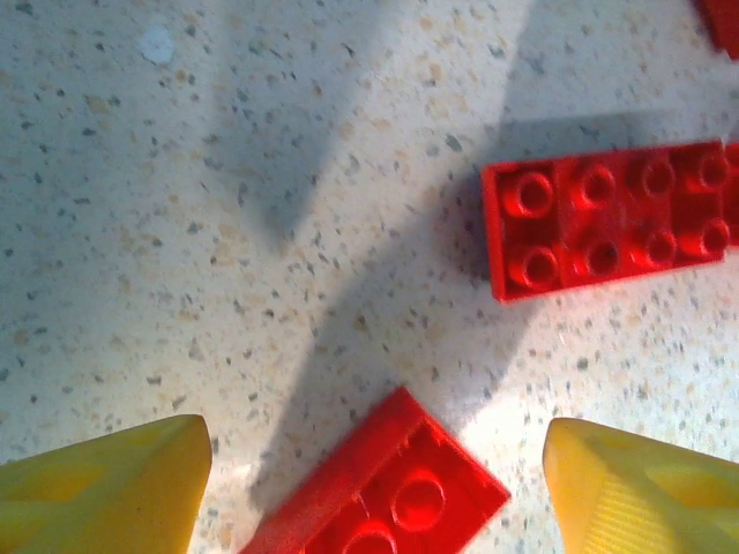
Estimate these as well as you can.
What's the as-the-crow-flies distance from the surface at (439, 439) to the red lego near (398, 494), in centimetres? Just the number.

1.6

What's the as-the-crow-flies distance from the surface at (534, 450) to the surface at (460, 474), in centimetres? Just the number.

3.3

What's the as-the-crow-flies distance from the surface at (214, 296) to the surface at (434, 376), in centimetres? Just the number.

6.1

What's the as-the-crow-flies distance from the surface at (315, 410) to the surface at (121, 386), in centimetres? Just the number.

4.6

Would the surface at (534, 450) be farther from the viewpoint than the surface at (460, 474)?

yes

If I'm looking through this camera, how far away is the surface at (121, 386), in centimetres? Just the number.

10.5

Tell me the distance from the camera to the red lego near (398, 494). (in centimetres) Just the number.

10.5

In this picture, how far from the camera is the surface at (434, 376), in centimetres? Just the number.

12.1

